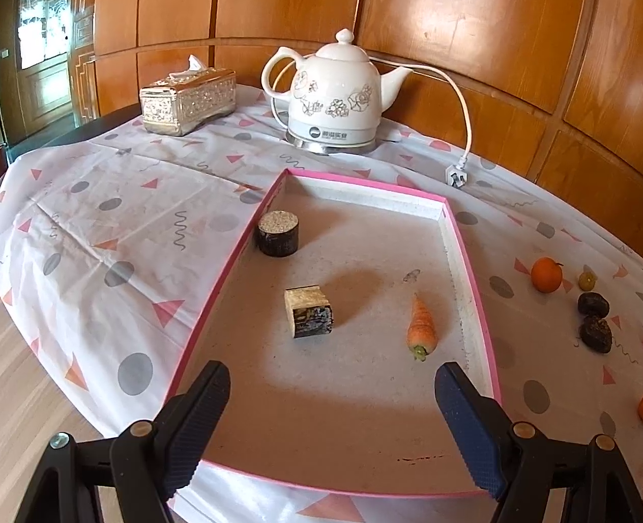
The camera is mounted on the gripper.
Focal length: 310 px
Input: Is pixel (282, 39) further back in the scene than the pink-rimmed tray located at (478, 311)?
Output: Yes
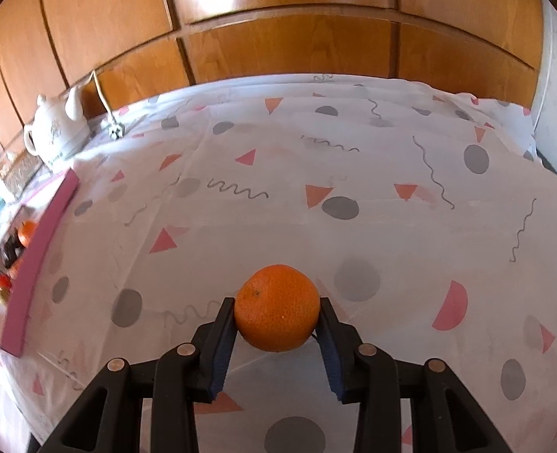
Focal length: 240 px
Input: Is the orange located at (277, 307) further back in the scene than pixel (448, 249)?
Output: No
